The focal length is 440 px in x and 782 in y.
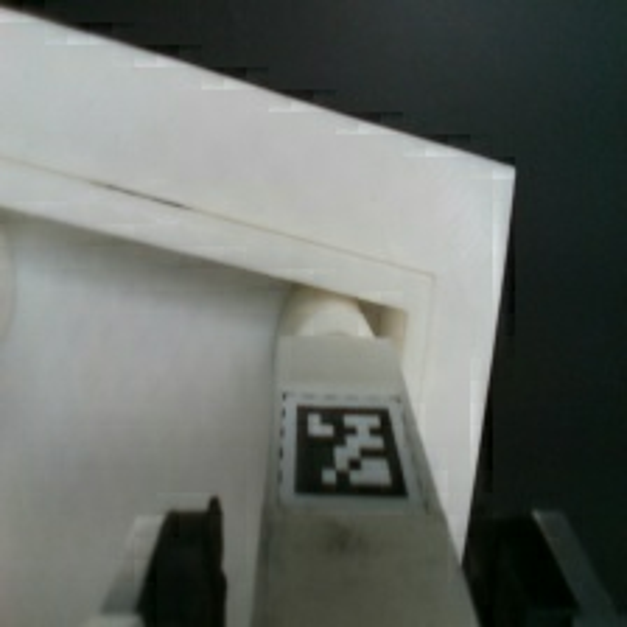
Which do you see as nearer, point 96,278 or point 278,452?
point 278,452

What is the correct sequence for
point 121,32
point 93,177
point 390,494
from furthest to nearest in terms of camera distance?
1. point 121,32
2. point 93,177
3. point 390,494

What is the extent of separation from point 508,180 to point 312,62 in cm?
6.2

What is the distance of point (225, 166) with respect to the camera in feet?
0.374

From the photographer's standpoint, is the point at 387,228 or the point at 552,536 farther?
the point at 387,228

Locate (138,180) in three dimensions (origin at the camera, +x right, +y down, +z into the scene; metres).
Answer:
(-0.045, -0.018, 0.112)

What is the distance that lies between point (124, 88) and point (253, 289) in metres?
0.052

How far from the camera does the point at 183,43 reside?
0.446 ft

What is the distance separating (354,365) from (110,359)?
0.090 meters

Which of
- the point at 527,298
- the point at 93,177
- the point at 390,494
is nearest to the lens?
the point at 390,494

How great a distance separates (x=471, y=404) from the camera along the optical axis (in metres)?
0.130

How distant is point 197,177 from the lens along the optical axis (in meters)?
0.114

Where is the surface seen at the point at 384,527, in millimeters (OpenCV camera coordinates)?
(10, 18, 65)

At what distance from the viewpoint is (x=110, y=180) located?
112mm

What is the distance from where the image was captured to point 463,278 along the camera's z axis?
125 millimetres

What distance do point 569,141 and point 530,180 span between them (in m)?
0.016

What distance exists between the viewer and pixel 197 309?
0.474ft

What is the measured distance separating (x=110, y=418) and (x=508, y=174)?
130 mm

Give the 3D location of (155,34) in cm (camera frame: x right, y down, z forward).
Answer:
(-4.9, -4.7, 13.5)

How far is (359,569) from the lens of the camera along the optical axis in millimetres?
60

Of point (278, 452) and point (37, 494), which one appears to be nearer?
point (278, 452)

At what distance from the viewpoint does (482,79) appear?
14.8 centimetres

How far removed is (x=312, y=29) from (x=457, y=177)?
0.174ft
